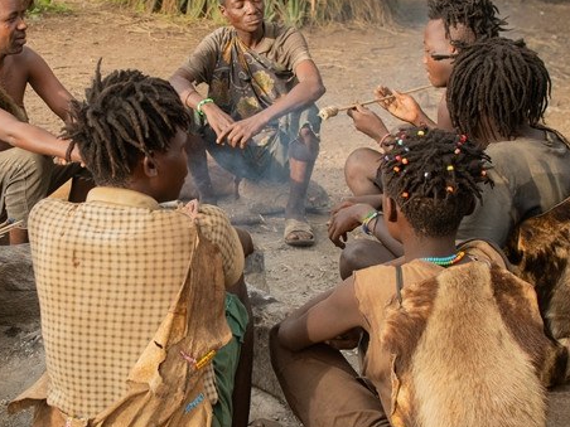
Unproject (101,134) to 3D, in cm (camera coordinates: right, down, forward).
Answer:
(-46, -20, 240)

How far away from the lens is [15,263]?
3979 mm

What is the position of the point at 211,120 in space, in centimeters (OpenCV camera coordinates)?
(-39, -48, 500)

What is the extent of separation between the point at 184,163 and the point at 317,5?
834 centimetres

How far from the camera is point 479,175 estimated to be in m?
2.66

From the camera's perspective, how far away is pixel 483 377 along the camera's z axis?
2.31 metres

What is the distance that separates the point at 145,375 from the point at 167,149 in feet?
1.88

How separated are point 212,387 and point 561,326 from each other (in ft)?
4.15

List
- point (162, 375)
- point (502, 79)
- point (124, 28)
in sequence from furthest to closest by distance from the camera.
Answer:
point (124, 28) > point (502, 79) > point (162, 375)

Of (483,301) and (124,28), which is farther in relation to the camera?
(124,28)

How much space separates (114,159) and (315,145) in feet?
10.1

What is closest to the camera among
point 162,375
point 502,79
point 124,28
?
point 162,375

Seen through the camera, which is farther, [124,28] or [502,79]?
[124,28]

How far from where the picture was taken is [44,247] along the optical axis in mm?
2310

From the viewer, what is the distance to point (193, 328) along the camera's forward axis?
2381mm

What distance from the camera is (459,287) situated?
2360 mm

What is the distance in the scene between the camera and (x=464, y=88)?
131 inches

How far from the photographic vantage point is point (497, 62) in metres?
3.28

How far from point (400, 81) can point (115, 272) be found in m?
6.95

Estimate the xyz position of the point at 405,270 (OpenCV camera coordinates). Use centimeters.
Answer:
(28, 14, 242)

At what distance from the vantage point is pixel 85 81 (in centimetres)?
811

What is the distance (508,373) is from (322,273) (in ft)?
7.73
